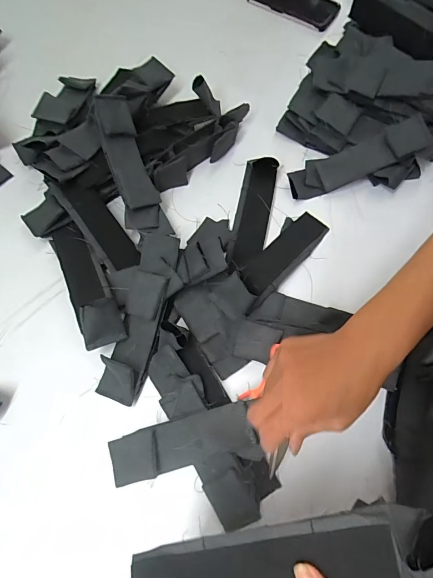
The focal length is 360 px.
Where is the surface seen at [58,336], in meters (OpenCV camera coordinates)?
(-0.197, 0.059, 0.449)

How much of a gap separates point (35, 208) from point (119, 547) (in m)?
0.442

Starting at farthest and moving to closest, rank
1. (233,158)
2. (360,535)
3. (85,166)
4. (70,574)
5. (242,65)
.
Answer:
1. (242,65)
2. (233,158)
3. (85,166)
4. (70,574)
5. (360,535)

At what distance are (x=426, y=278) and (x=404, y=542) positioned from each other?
18.5 centimetres

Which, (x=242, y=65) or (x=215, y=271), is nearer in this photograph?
(x=215, y=271)

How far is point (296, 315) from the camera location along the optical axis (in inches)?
17.42

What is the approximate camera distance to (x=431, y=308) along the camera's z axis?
0.919 ft

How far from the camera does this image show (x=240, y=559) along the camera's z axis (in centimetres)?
25.7

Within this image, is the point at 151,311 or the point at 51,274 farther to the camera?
the point at 51,274

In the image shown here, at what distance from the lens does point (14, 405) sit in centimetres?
42.2

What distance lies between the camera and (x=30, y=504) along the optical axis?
0.405 meters

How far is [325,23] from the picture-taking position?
66.9cm

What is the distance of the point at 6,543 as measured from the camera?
386 millimetres

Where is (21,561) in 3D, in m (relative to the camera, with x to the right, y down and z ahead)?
(-0.208, 0.290, 0.384)

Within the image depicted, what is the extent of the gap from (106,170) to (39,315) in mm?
214

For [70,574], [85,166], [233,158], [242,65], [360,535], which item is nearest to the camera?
[360,535]

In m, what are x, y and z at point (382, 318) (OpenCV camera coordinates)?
(0.130, 0.024, 0.288)

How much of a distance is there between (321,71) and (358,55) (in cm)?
5.2

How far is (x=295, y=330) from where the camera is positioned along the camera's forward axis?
42.1 cm

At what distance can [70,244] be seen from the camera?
0.481 metres

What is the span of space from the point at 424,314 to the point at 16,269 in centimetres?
48.4

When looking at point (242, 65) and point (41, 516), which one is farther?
point (242, 65)

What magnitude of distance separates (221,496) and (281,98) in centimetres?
81.9
